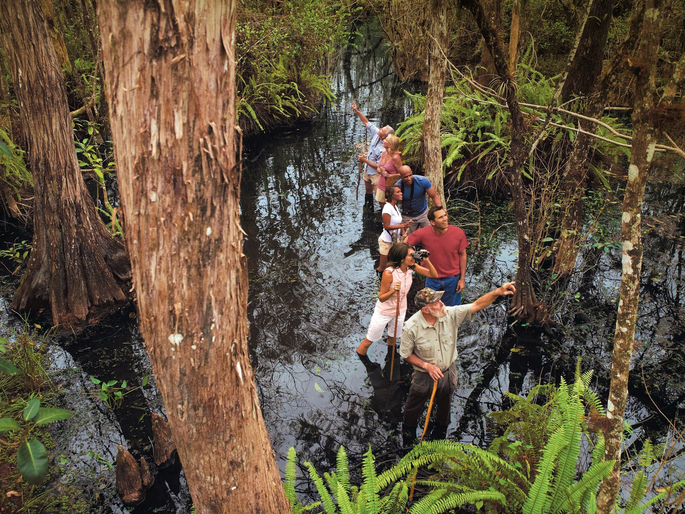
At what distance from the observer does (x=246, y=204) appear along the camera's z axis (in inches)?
412

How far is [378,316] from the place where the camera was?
5.52 metres

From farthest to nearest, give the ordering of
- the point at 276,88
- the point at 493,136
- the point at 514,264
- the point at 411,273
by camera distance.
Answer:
the point at 276,88 > the point at 493,136 > the point at 514,264 > the point at 411,273

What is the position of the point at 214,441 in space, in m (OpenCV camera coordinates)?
(-0.74, 1.07, 2.61)

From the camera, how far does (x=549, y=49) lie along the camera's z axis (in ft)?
48.9

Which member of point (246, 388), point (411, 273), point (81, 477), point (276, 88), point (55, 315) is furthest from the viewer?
point (276, 88)

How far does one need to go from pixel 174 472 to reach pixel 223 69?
396cm

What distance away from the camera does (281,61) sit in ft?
46.2

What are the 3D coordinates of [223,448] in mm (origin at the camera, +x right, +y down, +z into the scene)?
(-698, 1121, 2638)

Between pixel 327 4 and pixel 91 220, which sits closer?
pixel 91 220

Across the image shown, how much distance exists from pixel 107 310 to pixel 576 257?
24.5 ft

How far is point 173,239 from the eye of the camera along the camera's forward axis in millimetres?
2262

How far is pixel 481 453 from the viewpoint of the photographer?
12.0 feet

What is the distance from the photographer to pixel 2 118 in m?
9.49

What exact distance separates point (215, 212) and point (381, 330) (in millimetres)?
3604

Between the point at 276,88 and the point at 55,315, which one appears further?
the point at 276,88

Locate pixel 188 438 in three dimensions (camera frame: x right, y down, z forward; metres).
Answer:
(-0.89, 1.05, 2.60)

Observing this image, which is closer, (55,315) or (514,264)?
(55,315)

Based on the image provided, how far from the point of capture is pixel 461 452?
12.6 ft

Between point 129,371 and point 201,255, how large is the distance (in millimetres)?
4229

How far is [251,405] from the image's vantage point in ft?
8.97

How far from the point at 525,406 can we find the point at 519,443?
17.9 inches

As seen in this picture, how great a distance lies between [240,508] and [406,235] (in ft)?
17.1
